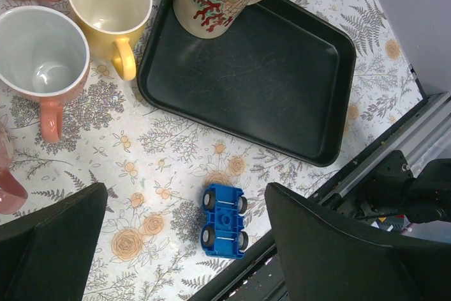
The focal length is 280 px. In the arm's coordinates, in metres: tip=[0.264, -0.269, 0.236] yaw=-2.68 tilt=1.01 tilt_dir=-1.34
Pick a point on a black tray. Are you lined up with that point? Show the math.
Black tray: pixel (256, 82)
Where the gripper would land if lowered vertically: (130, 180)
Gap right in the image ~ 0.192 m
Gap up in the image ~ 0.154 m
Image right, in the arm's axes = (cos(yaw), sin(yaw)) = (cos(-2.68), sin(-2.68)) = (-0.895, -0.445)
Image up, in the arm's axes = (-sin(yaw), cos(yaw)) = (0.445, -0.895)
Move = gap right * image right + gap up * image up = 0.192 * (-0.895, -0.445) + 0.154 * (0.445, -0.895) = (-0.103, -0.223) m
New position = tip + move = (0.264, -0.269) + (-0.103, -0.223) = (0.161, -0.492) m
Distance to move = sqrt((-0.103)**2 + (-0.223)**2) = 0.246 m
Lined up (within 0.02 m)? 0.246 >= 0.02, so no
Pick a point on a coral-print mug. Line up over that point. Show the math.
Coral-print mug: pixel (207, 13)
Where the gripper would land if lowered vertically: (130, 180)
Gap right in the image ~ 0.085 m
Gap up in the image ~ 0.215 m
Image right, in the arm's axes = (cos(yaw), sin(yaw)) = (cos(-2.68), sin(-2.68)) = (-0.895, -0.445)
Image up, in the arm's axes = (-sin(yaw), cos(yaw)) = (0.445, -0.895)
Move = gap right * image right + gap up * image up = 0.085 * (-0.895, -0.445) + 0.215 * (0.445, -0.895) = (0.020, -0.230) m
New position = tip + move = (0.264, -0.269) + (0.020, -0.230) = (0.284, -0.499) m
Distance to move = sqrt(0.020**2 + (-0.230)**2) = 0.231 m
Lined up already (within 0.02 m)? 0.231 >= 0.02, so no
